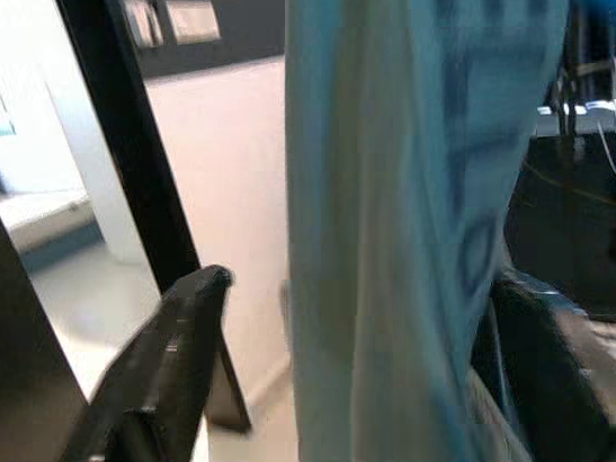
Query: Pick the nearer of pixel (x=131, y=42) and pixel (x=469, y=36).
Result: Should be pixel (x=469, y=36).
Query: Hey, which is nearer the camera, pixel (x=514, y=47) or pixel (x=149, y=38)?
Result: Pixel (x=514, y=47) sits closer.
Query: Depth estimate for pixel (x=338, y=178), please. In mm, please.
Result: About 92 mm.
Query: Estimate the camera's range to pixel (x=320, y=73). In mm, please.
Result: 91 mm, roughly.
Query: What distance is pixel (x=473, y=296) from the camera at, in mm?
Result: 80 mm, roughly.
